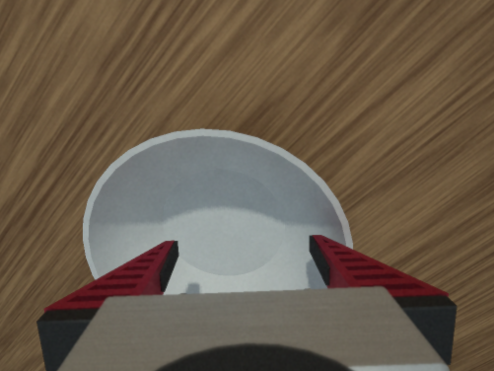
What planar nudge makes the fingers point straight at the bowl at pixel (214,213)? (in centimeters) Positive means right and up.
-1.6, 0.5
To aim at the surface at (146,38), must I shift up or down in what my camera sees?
up
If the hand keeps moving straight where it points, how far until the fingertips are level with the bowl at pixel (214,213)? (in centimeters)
3.3
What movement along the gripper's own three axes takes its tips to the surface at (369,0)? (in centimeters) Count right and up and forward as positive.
5.5, 11.0, 1.0
